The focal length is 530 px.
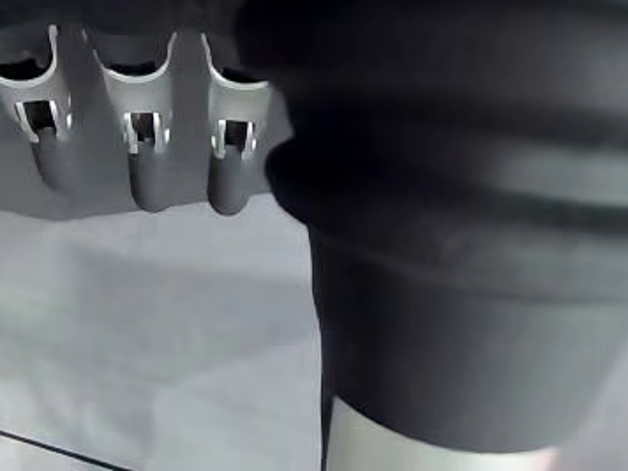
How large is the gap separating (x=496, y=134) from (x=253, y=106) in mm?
72

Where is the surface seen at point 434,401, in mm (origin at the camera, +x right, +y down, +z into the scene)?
(16, 22, 70)

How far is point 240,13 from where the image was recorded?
0.064 meters

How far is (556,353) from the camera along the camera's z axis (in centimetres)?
6.6

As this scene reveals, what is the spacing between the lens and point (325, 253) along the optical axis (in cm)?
7.7

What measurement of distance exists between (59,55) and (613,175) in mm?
116

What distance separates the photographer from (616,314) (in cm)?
6.6

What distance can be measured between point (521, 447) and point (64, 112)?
12.4 centimetres

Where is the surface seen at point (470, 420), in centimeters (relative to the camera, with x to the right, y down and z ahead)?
(2.0, 2.4, 6.9)

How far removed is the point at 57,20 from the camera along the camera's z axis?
0.069 meters

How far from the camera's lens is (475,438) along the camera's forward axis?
0.229ft

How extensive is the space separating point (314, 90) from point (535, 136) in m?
0.023

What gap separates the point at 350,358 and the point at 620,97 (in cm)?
4.8

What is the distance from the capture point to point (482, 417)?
6.8cm

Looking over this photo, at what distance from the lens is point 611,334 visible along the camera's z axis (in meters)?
0.066

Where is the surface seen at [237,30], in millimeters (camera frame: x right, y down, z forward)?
(-9, -25, 66)

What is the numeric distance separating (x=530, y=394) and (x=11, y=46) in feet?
0.354

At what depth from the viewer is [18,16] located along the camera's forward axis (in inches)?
2.68
